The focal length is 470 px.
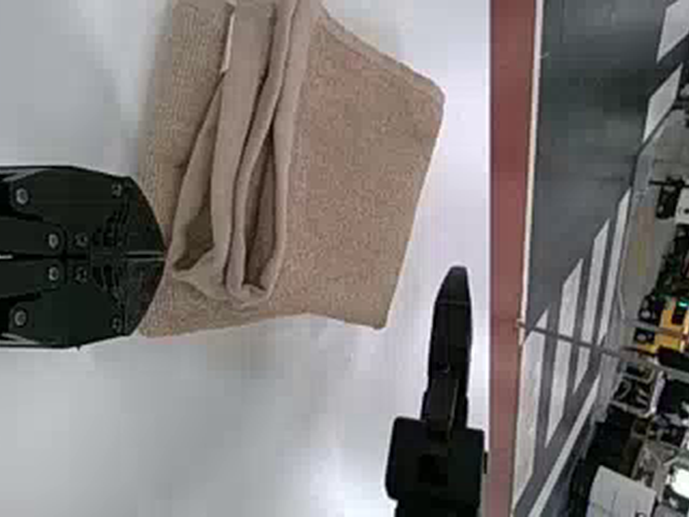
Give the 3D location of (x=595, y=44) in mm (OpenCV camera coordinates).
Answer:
(1868, -1603, 3552)

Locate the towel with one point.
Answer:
(358, 171)

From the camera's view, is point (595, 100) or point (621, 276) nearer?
point (595, 100)

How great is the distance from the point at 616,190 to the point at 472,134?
5.496 meters

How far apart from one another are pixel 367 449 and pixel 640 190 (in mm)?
6873

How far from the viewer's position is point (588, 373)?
21.021 ft

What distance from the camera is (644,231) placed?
7.212 meters

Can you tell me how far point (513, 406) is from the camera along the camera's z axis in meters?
4.014

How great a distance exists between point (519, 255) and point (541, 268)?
57.2 cm

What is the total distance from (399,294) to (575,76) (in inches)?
139.33

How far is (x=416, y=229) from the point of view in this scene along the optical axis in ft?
1.530

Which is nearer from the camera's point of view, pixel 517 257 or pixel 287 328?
pixel 287 328

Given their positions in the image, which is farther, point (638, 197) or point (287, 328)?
point (638, 197)

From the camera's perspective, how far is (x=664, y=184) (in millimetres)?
6654

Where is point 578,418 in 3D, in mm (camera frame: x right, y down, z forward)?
(3216, 2216, 6589)

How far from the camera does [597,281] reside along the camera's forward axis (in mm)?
5464

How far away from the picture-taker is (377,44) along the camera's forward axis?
0.364 m

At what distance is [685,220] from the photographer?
282.05 inches
